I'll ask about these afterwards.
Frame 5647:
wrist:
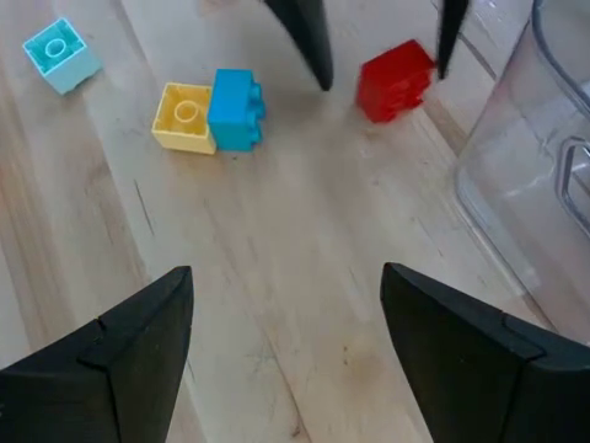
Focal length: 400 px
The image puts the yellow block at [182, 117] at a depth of 21.4 centimetres.
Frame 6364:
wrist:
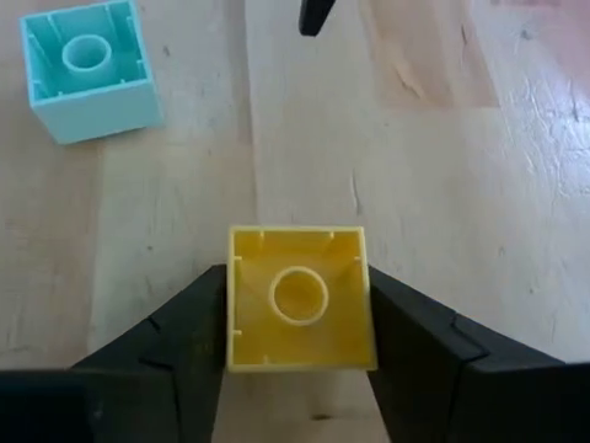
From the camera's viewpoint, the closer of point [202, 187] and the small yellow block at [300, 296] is the small yellow block at [300, 296].
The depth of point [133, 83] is 10.2 centimetres.
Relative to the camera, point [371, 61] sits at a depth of 14.5 centimetres.
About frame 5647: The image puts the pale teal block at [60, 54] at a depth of 22.8 centimetres.
